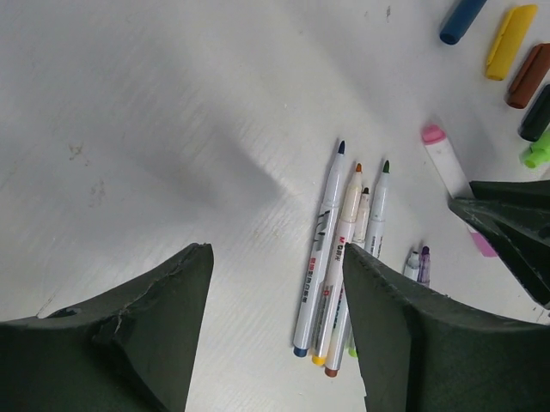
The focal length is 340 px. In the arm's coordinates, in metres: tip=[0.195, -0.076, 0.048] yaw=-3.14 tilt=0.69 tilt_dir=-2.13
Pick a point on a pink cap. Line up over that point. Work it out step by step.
Pink cap: pixel (434, 135)
Spot straight below the gripper: (250, 225)
Gap right in the picture: about 0.116 m
Gap up in the picture: about 0.045 m
Picture right, in the arm's axes = (cos(yaw), sin(yaw)) = (cos(-3.14), sin(-3.14)) = (-1.000, -0.002)
Picture up, in the arm's axes = (-sin(yaw), cos(yaw)) = (0.002, -1.000)
Move = gap right * picture right + gap up * picture up = 0.116 * (-1.000, -0.002) + 0.045 * (0.002, -1.000) = (-0.116, -0.045) m
Target = tip + move = (0.195, -0.076) + (-0.116, -0.045) = (0.079, -0.121) m
Distance to move = sqrt((-0.116)^2 + (-0.045)^2) = 0.124 m
Lined up to begin with (within 0.02 m)? 0.124 >= 0.02, so no
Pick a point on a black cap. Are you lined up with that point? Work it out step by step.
Black cap: pixel (535, 124)
Spot straight below the gripper: (250, 225)
Gap right in the picture: about 0.201 m
Gap up in the picture: about 0.050 m
Picture right, in the arm's axes = (cos(yaw), sin(yaw)) = (cos(-3.14), sin(-3.14)) = (-1.000, -0.002)
Picture up, in the arm's axes = (-sin(yaw), cos(yaw)) = (0.002, -1.000)
Move = gap right * picture right + gap up * picture up = 0.201 * (-1.000, -0.002) + 0.050 * (0.002, -1.000) = (-0.201, -0.050) m
Target = tip + move = (0.195, -0.076) + (-0.201, -0.050) = (-0.006, -0.126) m
Distance to move = sqrt((-0.201)^2 + (-0.050)^2) = 0.207 m
Lined up (within 0.02 m)? 0.207 >= 0.02, so no
